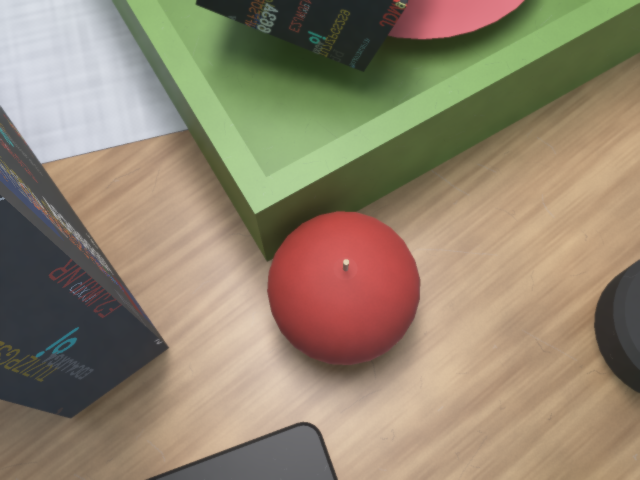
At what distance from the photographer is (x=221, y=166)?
362 mm

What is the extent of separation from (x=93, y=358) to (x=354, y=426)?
13.2 centimetres

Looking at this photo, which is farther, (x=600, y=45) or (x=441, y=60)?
(x=441, y=60)

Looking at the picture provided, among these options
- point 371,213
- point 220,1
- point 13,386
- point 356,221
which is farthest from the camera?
point 371,213

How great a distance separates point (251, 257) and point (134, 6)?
139 mm

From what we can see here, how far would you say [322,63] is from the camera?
1.439 feet

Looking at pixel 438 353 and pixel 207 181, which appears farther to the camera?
pixel 207 181

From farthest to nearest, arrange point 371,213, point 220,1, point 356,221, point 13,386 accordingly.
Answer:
point 371,213, point 220,1, point 356,221, point 13,386

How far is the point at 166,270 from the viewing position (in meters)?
0.404

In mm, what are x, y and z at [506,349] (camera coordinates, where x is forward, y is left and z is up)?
(390, -96, -56)

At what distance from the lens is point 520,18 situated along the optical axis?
447 millimetres

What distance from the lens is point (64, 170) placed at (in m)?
0.422

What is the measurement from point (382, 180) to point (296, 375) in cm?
10.9

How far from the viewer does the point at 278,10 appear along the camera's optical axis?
37.8 cm

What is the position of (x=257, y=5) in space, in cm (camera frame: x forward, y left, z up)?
(37.8, 3.1, 11.7)

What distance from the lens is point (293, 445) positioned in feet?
1.195

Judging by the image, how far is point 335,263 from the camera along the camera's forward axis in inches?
13.17

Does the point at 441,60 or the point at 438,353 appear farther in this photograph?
the point at 441,60

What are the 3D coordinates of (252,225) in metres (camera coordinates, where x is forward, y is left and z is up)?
(0.373, 0.033, 0.007)

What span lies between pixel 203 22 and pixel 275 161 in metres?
0.099

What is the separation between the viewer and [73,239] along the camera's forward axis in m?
0.291

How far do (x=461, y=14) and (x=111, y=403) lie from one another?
0.933 ft

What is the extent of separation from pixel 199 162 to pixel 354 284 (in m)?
0.138
